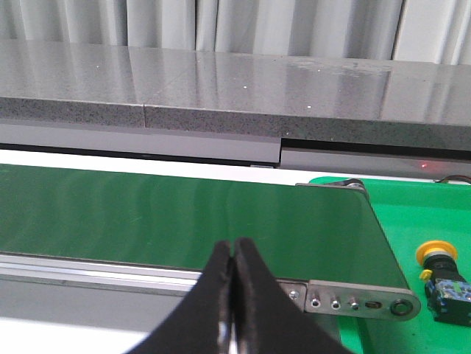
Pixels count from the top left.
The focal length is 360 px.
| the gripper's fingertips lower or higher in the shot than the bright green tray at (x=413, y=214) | lower |
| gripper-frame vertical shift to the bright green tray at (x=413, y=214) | down 13.8 cm |
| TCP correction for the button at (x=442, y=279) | right 17.8 cm; down 12.8 cm |
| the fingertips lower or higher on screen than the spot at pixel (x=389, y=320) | higher |
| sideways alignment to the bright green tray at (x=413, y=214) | right 21.8 cm |
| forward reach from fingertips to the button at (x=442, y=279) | 16.0 cm |
